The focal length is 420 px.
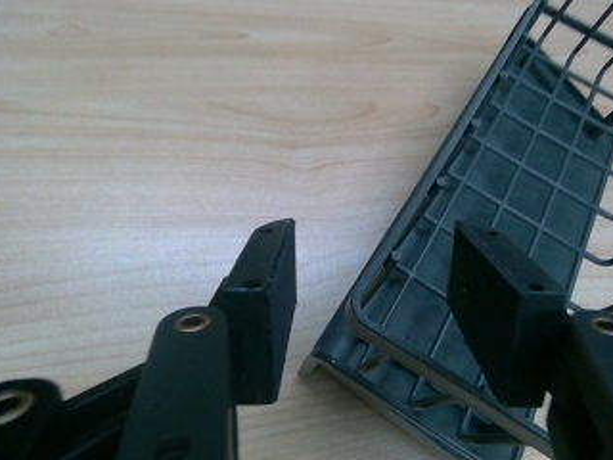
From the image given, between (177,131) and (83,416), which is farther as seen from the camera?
(177,131)

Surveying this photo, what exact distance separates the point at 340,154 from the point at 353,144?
0.037 ft

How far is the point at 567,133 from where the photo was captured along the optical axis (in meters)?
0.252

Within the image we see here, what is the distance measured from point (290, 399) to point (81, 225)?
0.414ft

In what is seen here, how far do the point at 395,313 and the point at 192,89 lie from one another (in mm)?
171

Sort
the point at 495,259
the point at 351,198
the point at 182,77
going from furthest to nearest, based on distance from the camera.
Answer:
the point at 182,77 > the point at 351,198 > the point at 495,259

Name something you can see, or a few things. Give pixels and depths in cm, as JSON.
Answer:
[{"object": "basket", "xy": [543, 173], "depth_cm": 23.6}]

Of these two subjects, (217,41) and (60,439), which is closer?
(60,439)

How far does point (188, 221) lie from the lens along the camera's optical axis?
20.9 centimetres

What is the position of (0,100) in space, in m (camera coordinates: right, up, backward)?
(-0.160, 0.068, -0.226)

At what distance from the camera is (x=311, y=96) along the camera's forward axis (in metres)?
0.254

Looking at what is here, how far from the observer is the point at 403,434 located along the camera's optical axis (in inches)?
7.00

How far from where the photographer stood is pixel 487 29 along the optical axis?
30.6 cm

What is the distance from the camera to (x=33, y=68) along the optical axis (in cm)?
23.8

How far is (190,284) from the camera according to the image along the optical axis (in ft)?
0.641

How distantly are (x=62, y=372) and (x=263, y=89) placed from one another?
179 mm

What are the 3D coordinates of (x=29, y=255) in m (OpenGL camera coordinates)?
(-0.124, -0.012, -0.192)

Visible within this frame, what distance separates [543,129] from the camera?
0.250 metres
